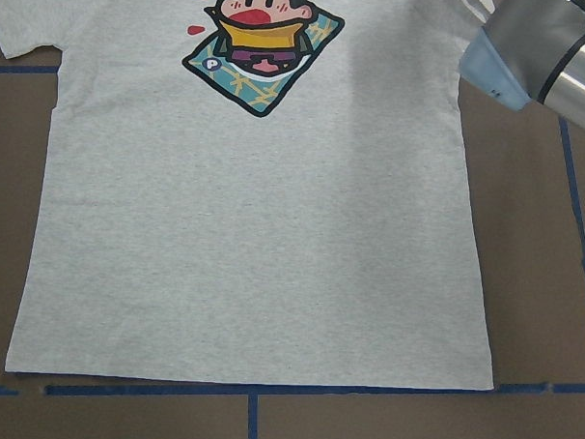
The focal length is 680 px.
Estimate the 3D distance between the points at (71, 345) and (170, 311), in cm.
11.5
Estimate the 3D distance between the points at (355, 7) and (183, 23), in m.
0.237
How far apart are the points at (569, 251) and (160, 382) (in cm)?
50.8
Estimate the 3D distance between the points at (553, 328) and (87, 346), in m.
0.538
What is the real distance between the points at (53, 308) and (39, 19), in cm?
39.2
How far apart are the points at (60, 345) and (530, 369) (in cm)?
53.5
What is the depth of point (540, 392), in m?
0.760
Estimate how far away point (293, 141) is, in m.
0.861
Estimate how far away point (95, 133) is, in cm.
86.3
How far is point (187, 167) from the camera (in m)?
0.851
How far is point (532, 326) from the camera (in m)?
0.788
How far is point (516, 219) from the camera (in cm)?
83.1
